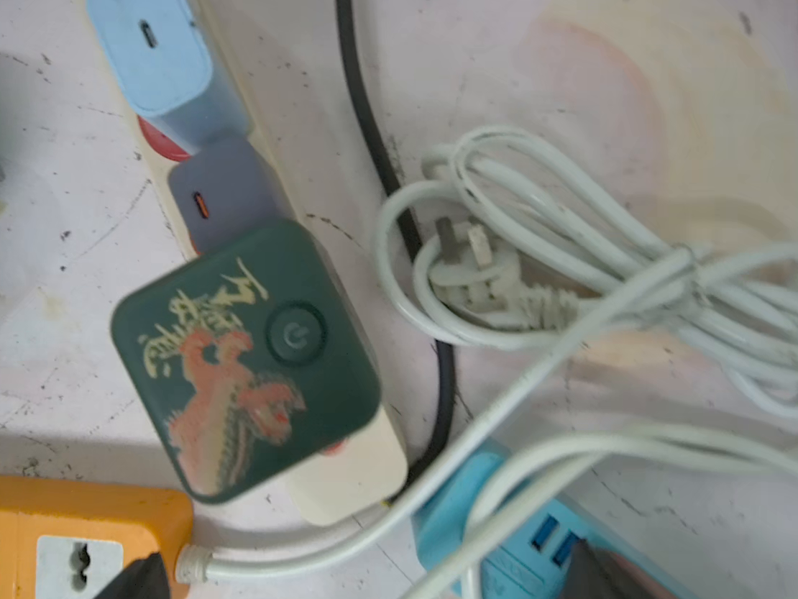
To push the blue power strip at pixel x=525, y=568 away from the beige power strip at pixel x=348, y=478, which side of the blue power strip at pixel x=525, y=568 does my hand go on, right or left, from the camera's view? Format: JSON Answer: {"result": "left"}
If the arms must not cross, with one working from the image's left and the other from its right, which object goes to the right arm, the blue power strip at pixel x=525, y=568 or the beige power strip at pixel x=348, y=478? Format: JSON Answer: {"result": "the blue power strip"}
